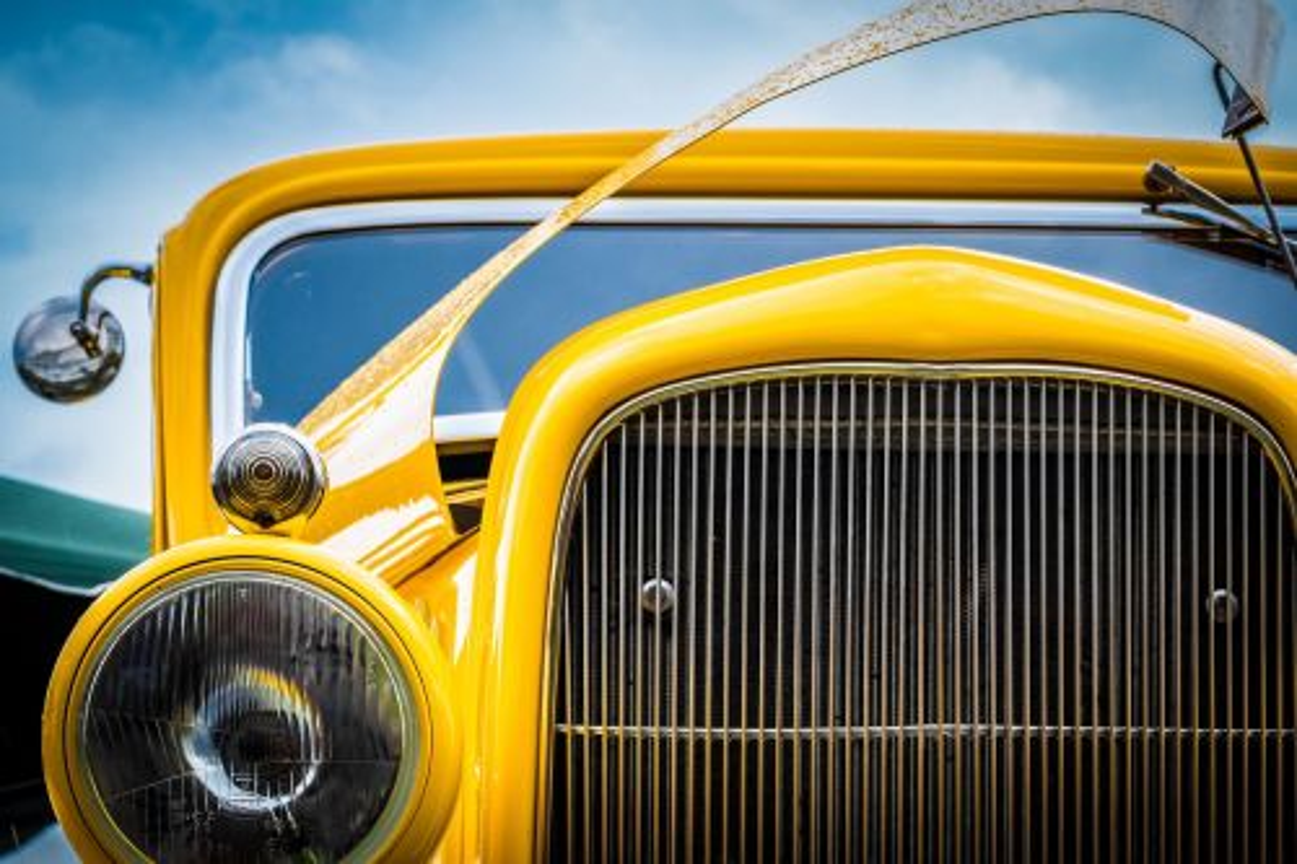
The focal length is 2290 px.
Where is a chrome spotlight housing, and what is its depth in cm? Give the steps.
Pixel: (268, 481)
Opposite edges: (216, 499), (322, 460)
Size in pixels = √((322 - 216)² + (499 - 460)²) = 113 px
True size ≈ 7.5 cm
Distance = focal length × true size / size in pixels = 2290 × 7.5 / 113 = 152.0 cm
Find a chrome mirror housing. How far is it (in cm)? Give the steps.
Pixel: (73, 341)
Opposite edges: (35, 393), (136, 265)
Size in pixels = √((136 - 35)² + (393 - 265)²) = 163 px
True size ≈ 14.3 cm
Distance = focal length × true size / size in pixels = 2290 × 14.3 / 163 = 200.9 cm
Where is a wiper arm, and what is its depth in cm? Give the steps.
Pixel: (1202, 201)
Opposite edges: (1145, 172), (1285, 240)
Size in pixels = √((1285 - 1145)² + (240 - 172)²) = 156 px
True size ≈ 12.7 cm
Distance = focal length × true size / size in pixels = 2290 × 12.7 / 156 = 186.4 cm
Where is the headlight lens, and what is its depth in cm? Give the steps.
Pixel: (247, 725)
Opposite edges: (81, 720), (413, 730)
Size in pixels = √((413 - 81)² + (730 - 720)²) = 332 px
True size ≈ 20.6 cm
Distance = focal length × true size / size in pixels = 2290 × 20.6 / 332 = 142.1 cm
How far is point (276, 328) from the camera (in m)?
2.064
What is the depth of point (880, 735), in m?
1.524
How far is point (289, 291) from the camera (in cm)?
207.2
